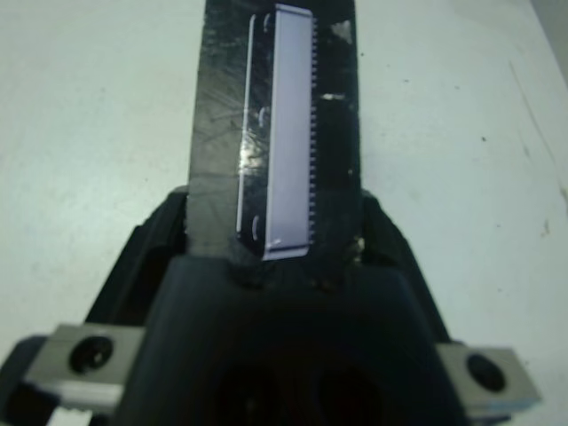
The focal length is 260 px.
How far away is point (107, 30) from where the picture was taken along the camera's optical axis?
12.9 cm

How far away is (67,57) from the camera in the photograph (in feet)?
0.40

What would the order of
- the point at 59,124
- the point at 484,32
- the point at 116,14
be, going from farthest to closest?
1. the point at 484,32
2. the point at 116,14
3. the point at 59,124

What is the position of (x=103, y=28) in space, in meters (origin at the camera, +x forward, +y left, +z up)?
(0.129, 0.082, 0.093)

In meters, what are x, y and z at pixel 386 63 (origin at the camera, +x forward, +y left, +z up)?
(0.157, -0.071, 0.091)

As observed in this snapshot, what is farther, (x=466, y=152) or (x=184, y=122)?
(x=466, y=152)

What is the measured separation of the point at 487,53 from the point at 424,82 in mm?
71

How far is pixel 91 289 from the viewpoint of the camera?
0.10m

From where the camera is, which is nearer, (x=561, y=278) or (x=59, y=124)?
(x=59, y=124)

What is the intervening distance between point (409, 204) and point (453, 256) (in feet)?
0.11

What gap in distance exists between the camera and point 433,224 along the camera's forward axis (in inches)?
5.13

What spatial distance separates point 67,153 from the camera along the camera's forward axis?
0.11 metres

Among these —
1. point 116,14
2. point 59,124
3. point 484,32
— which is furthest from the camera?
point 484,32

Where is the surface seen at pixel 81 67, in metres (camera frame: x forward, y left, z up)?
(0.120, 0.087, 0.069)

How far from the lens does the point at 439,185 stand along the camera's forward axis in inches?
5.42

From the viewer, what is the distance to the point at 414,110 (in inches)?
5.91

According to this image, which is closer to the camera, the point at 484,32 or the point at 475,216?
the point at 475,216

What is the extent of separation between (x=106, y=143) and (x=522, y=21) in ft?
1.06

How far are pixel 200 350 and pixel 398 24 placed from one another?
0.22 metres

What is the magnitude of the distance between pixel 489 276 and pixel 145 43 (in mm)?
206

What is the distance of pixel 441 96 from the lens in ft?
0.52

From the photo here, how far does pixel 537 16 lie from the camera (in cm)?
21.5

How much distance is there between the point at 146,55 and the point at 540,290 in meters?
0.23
